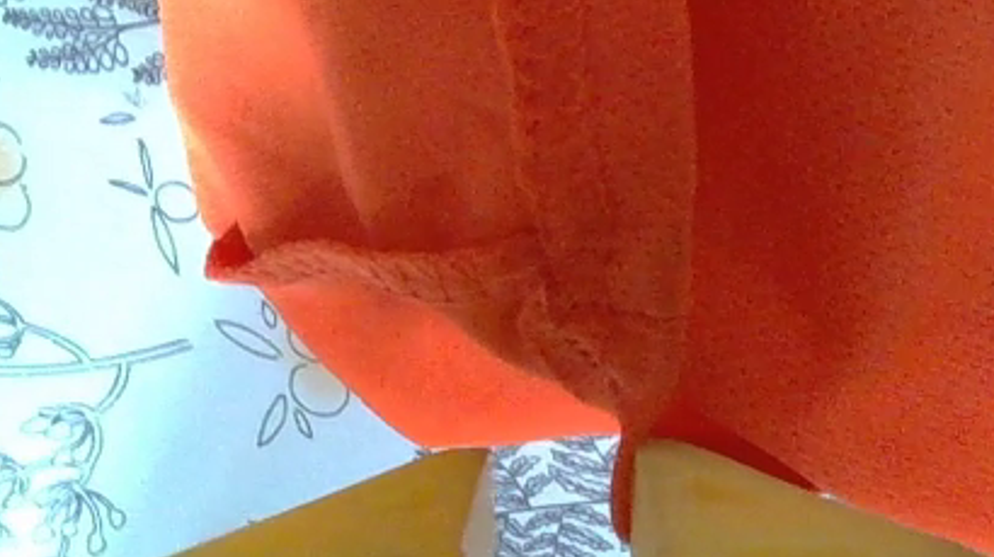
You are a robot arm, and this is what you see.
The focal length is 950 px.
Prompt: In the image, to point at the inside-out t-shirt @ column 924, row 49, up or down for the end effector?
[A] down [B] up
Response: B

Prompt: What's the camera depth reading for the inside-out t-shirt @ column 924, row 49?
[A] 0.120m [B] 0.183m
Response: A

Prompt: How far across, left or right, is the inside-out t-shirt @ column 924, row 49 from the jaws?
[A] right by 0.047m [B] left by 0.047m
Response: A

